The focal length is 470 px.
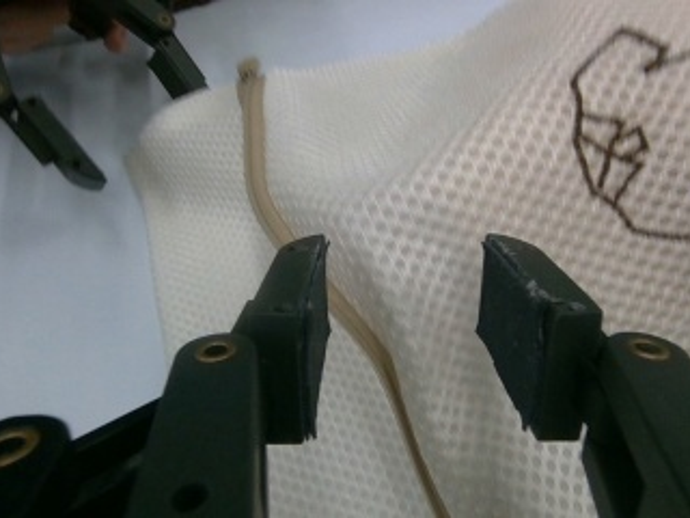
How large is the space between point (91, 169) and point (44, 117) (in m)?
0.025

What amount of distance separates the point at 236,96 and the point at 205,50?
0.330ft

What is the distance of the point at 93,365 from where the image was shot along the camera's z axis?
0.651ft

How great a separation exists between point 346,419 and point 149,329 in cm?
9.5

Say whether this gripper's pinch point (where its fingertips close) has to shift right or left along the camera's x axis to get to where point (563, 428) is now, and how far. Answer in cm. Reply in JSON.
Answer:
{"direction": "right", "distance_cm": 1.9}

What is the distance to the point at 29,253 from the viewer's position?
0.236 m

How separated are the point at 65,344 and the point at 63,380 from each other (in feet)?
0.055

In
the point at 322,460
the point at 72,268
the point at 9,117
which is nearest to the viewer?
the point at 322,460

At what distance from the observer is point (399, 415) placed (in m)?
0.153

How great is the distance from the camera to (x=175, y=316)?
20.2 centimetres

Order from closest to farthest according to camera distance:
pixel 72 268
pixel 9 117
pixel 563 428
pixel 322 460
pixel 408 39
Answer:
pixel 563 428, pixel 322 460, pixel 9 117, pixel 72 268, pixel 408 39

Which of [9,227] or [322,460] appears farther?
[9,227]

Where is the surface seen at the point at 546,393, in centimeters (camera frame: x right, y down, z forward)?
(3.3, 2.2, 7.3)

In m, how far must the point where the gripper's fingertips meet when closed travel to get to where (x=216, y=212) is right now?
0.131

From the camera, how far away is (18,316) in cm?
21.8

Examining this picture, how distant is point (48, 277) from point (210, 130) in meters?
0.102

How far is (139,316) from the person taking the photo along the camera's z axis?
20.6cm

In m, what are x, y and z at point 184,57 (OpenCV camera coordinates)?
(-0.074, -0.094, 0.223)

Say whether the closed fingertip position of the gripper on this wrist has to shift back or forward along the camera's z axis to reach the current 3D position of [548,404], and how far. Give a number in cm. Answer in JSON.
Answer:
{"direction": "back", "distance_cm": 3.8}

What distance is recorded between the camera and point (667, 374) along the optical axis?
0.196ft

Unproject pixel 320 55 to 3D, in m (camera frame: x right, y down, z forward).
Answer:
(-0.014, -0.119, 0.274)

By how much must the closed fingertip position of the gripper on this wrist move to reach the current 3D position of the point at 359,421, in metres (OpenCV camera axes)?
(-0.012, 0.049, 0.048)

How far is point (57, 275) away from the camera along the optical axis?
226 millimetres

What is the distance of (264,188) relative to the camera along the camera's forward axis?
0.644 feet

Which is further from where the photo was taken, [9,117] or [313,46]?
[313,46]

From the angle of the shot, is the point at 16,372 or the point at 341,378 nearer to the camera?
the point at 341,378

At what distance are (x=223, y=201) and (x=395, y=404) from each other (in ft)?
0.386
